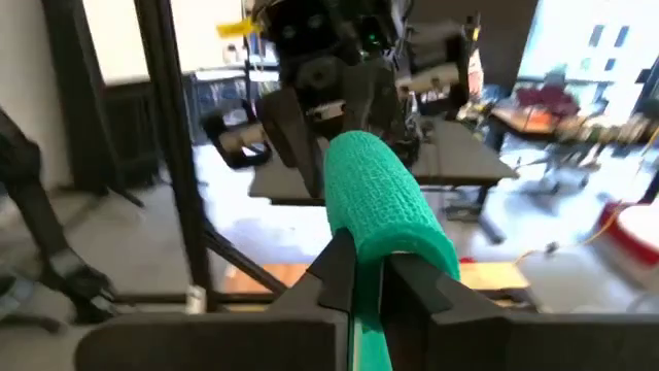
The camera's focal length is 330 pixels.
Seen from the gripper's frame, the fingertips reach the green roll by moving 0.1 cm right, 1.6 cm up and 0.6 cm back.
